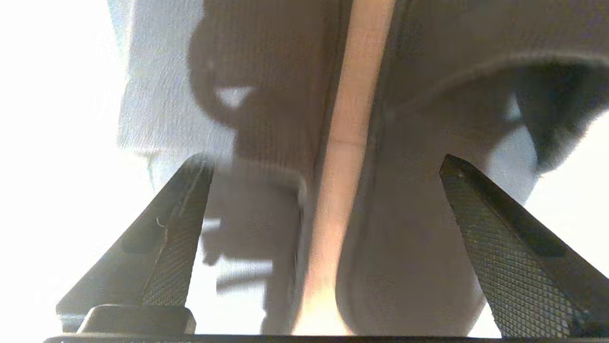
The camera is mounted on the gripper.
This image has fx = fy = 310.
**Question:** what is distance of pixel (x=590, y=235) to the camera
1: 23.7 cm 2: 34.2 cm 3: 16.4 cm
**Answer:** 3

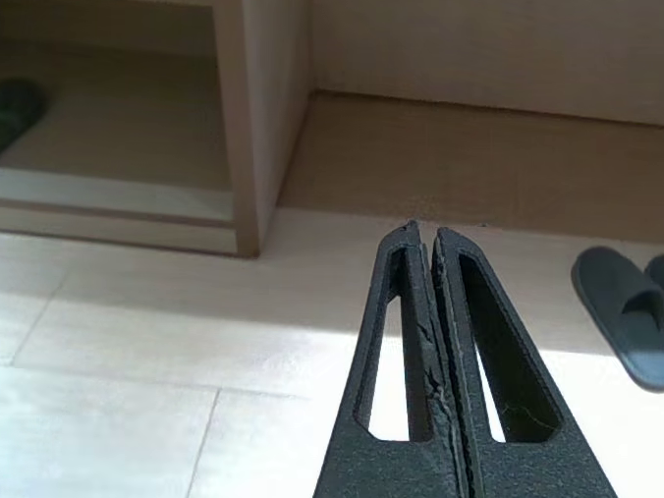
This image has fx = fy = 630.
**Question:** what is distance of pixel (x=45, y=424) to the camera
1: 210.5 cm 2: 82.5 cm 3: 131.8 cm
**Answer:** 2

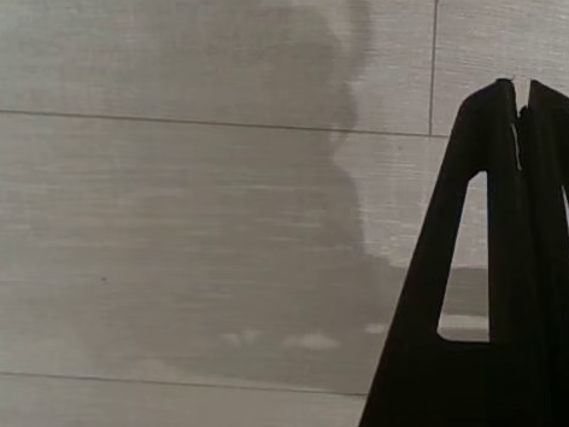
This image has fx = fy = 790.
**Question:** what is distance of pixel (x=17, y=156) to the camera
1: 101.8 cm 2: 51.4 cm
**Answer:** 2

